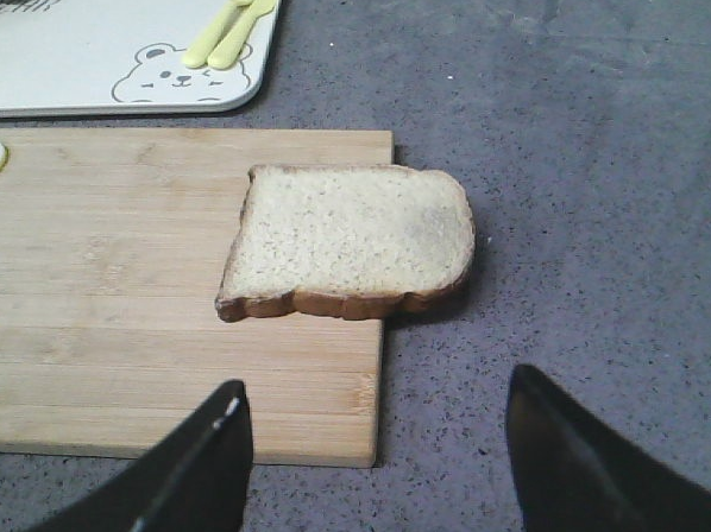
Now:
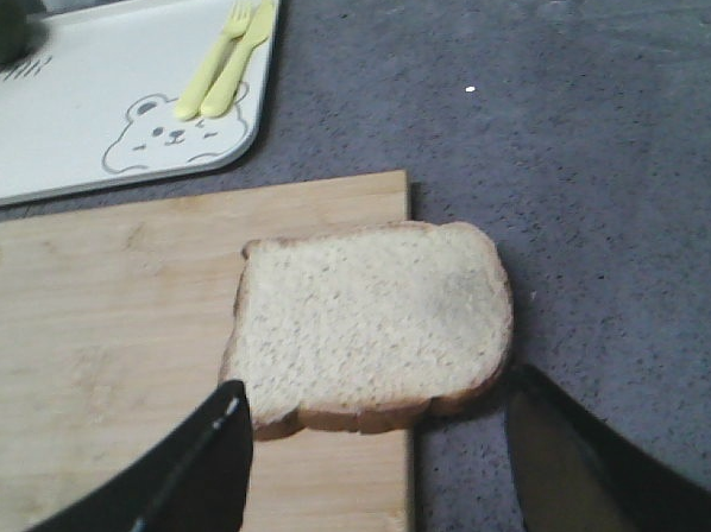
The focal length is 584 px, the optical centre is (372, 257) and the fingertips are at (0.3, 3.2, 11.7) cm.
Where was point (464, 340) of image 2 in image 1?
[434, 256]
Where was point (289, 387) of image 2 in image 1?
[288, 275]
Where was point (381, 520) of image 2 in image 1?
[355, 379]
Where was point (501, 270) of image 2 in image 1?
[467, 209]
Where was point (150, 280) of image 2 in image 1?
[160, 190]
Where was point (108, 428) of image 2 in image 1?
[120, 297]
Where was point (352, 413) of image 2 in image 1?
[340, 297]
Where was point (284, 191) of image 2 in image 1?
[284, 134]
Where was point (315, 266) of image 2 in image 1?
[313, 190]
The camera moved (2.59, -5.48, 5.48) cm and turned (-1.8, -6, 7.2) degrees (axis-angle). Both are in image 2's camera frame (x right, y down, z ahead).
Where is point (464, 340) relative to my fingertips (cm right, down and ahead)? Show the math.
In image 1: (434, 256)
Lens distortion: small
Corrected for the turn = (434, 256) rotated by (1.8, 6, -7.2) degrees = (495, 226)
Shift in y = 226 − 340 = -114 px
Pixels from centre = 226 − 257 = -31 px
Depth = (focal length × move down − pixels from centre × move ahead) / shift = (584 × (-5.48) − (-31) × 5.48) / (-114) = (-3200.32 − (-169.88)) / (-114) = -3030.44 / (-114) = 26.6 cm
Right of the camera = (x − centre x) × depth / focal length = (464 − 372) × 26.6 / 584 = 4.2 cm
Down from the camera = (y − centre y) × depth / focal length = (340 − 257) × 26.6 / 584 = 3.8 cm
Offset = (right, down, depth) − fingertips = (4.2, 3.8, 26.6) − (0.3, 3.2, 11.7) = (3.9, 0.6, 14.9) cm
Would closing now pinch that exact spot? no
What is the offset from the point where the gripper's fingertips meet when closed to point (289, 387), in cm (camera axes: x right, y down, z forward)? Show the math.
In image 1: (288, 275)
Lens distortion: small
Corrected for the turn = (288, 275) rotated by (1.8, 6, -7.2) degrees = (351, 263)
Shift in y = 263 − 387 = -124 px
Pixels from centre = 263 − 257 = 6 px
Depth = (focal length × move down − pixels from centre × move ahead) / shift = (584 × (-5.48) − 6 × 5.48) / (-124) = (-3200.32 − 32.88) / (-124) = -3233.2 / (-124) = 26.1 cm
Right of the camera = (x − centre x) × depth / focal length = (289 − 372) × 26.1 / 584 = -3.7 cm
Down from the camera = (y − centre y) × depth / focal length = (387 − 257) × 26.1 / 584 = 5.8 cm
Offset = (right, down, depth) − fingertips = (-3.7, 5.8, 26.1) − (0.3, 3.2, 11.7) = (-4.0, 2.6, 14.4) cm
Would closing now pinch that exact spot? no
